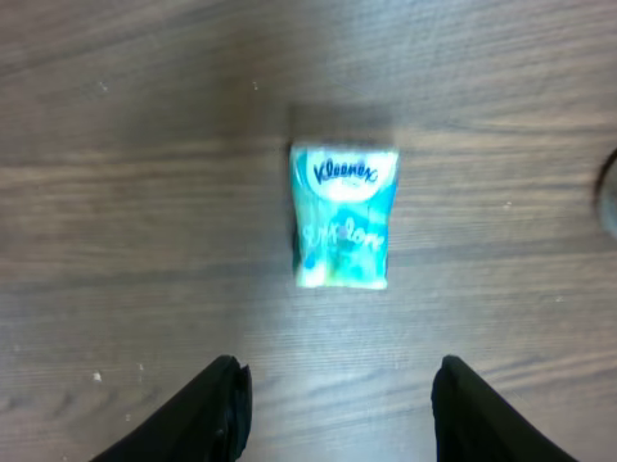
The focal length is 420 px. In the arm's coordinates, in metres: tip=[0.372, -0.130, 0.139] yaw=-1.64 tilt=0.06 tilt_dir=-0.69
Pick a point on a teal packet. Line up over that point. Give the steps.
Teal packet: at (345, 177)
Where the gripper would land: (318, 207)
Error right in the image ~ 0.012 m
Error up in the image ~ 0.015 m
Image right, in the arm's axes = (cos(yaw), sin(yaw)) = (cos(-1.64), sin(-1.64)) = (-0.069, -0.998)
Image up, in the arm's axes = (-sin(yaw), cos(yaw)) = (0.998, -0.069)
Move = error right * image right + error up * image up = 0.012 * (-0.069, -0.998) + 0.015 * (0.998, -0.069) = (0.014, -0.013) m
Target = tip + move = (0.372, -0.130) + (0.014, -0.013) = (0.386, -0.143) m
Length of the move = sqrt(0.014**2 + (-0.013)**2) = 0.019 m
Lined up before moving (within 0.02 m)? 0.019 < 0.02, so yes
